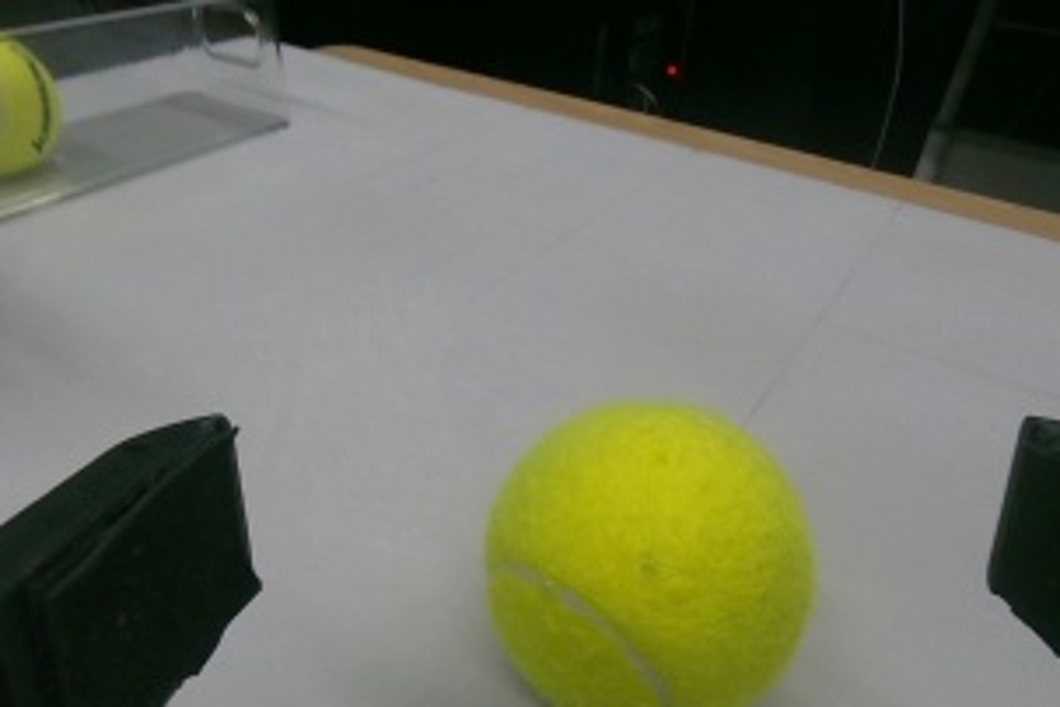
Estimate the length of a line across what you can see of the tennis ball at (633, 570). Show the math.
True size ≈ 6.1 cm
Edges: (488, 570), (813, 570)
Size in the image = 813 − 488 = 325 px
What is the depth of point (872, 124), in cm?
149.3
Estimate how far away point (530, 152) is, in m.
0.427
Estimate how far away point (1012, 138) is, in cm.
141.3
